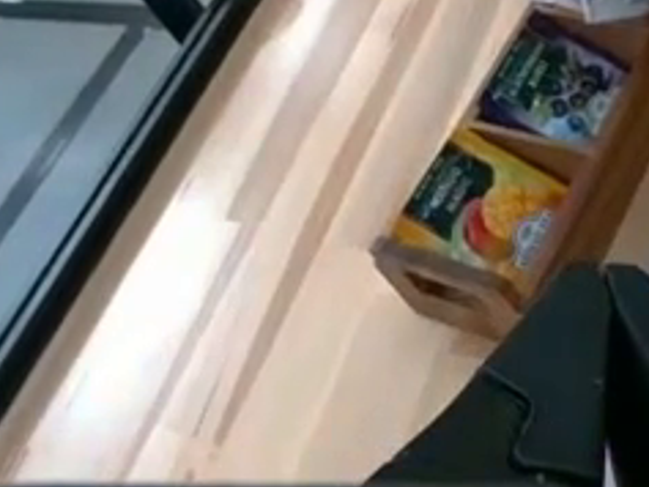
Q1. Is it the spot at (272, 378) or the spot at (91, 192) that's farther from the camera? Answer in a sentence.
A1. The spot at (91, 192) is deeper.

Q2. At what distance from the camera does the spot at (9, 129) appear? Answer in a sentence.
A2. It's about 2.317 meters away.

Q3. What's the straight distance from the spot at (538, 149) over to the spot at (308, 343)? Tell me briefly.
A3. approx 0.151 meters

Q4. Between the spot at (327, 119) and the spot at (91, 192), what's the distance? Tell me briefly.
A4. approx 0.144 meters

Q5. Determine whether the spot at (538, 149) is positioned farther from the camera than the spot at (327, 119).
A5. nope

